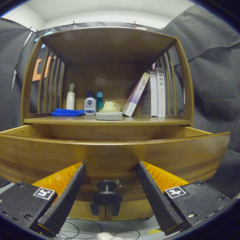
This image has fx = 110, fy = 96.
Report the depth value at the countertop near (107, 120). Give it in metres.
0.293 metres

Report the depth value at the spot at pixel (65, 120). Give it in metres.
0.276 metres

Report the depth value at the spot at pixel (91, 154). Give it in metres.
0.134 metres

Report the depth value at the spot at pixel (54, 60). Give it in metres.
0.422 metres

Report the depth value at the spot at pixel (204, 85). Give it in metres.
0.664 metres

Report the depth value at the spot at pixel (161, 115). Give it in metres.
0.464 metres

